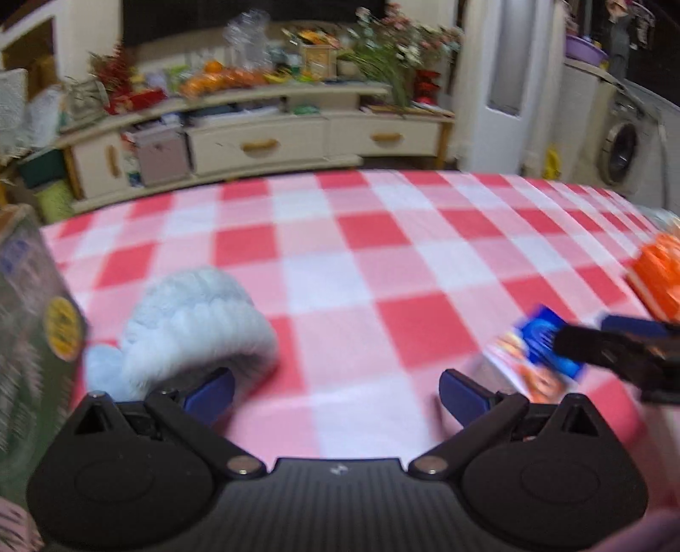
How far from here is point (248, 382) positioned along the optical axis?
0.480ft

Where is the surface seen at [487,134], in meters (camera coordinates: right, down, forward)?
(0.661, -0.725, 1.156)

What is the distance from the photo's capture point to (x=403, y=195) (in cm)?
31.0

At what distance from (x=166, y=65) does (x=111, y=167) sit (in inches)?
19.79

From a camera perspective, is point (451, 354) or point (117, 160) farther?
point (117, 160)

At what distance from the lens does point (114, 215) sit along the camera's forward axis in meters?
0.274

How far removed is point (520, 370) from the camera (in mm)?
133

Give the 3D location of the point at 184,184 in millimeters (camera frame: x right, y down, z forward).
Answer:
(-592, -444, 1070)

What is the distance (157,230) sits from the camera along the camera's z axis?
25.2 centimetres

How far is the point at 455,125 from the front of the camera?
1.198 m

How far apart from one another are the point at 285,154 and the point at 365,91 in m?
0.410

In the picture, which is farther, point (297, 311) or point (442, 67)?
point (442, 67)

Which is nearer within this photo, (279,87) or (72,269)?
(72,269)

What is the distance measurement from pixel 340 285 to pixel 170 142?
110.4 cm

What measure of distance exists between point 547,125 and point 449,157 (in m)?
0.528

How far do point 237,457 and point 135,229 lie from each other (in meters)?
0.277

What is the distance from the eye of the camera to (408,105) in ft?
3.845

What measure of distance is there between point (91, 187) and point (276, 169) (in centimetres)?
80.1

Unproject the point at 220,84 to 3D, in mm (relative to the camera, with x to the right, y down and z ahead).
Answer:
(-415, -758, 878)

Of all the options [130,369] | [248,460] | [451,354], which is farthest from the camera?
[451,354]

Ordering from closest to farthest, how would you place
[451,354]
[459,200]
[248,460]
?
[248,460] → [451,354] → [459,200]

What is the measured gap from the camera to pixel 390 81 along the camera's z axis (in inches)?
42.65

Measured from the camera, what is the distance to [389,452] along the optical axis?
132mm
